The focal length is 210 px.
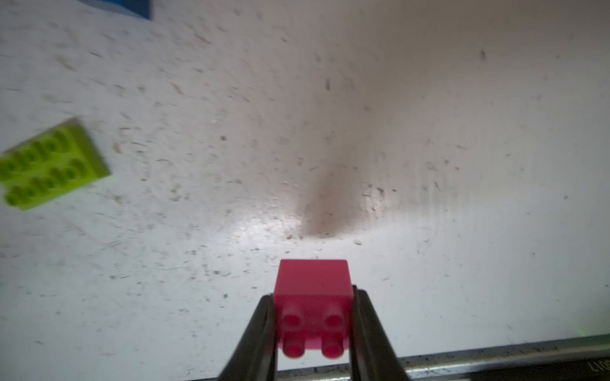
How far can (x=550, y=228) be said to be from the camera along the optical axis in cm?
13.6

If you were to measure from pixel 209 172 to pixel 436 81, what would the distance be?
0.462 feet

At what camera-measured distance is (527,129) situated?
0.121m

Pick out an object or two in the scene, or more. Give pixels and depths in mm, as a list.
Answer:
- pink square brick (314, 284): 82 mm

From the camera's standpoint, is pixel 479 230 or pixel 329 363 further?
pixel 329 363

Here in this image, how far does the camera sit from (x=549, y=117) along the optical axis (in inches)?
4.68

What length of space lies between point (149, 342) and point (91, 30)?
0.207 metres

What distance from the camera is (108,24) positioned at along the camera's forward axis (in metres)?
0.115

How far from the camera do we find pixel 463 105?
119mm

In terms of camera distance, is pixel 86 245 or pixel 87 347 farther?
pixel 87 347

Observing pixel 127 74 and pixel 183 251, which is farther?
pixel 183 251

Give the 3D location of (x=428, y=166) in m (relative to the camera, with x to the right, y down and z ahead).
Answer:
(0.071, -0.011, 0.128)

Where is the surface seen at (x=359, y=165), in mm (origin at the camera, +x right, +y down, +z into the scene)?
(30, -12, 130)

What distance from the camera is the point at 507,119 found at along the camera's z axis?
0.120 meters

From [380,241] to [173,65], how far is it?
15.8cm

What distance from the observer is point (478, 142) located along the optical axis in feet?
0.406

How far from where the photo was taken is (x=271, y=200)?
0.453 feet

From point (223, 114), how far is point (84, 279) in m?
0.163
